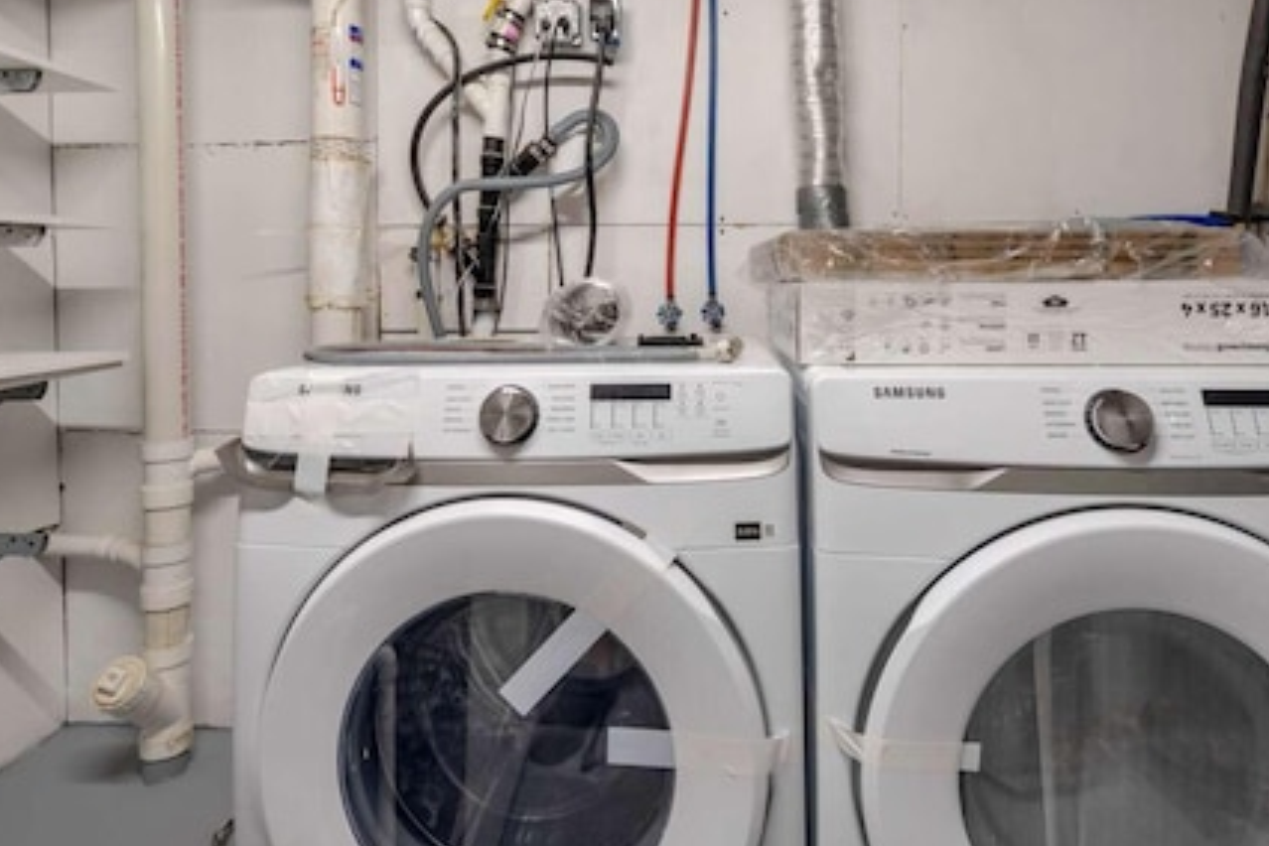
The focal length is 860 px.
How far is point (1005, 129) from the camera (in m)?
1.652
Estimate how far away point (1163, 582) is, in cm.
95.8
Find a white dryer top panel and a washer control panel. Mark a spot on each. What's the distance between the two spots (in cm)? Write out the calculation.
White dryer top panel: pixel (1115, 415), depth ≈ 100.7 cm
Washer control panel: pixel (522, 412), depth ≈ 104.1 cm
Offset across the image ≈ 70.1 cm
Depth offset = 104.1 − 100.7 = 3.4 cm
Distance = √(offset across the image² + depth offset²) = √(70.1² + 3.4²) = 70.2 cm
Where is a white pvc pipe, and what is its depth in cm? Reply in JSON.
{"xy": [165, 266], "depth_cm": 155.4}
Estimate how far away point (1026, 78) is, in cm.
164.8
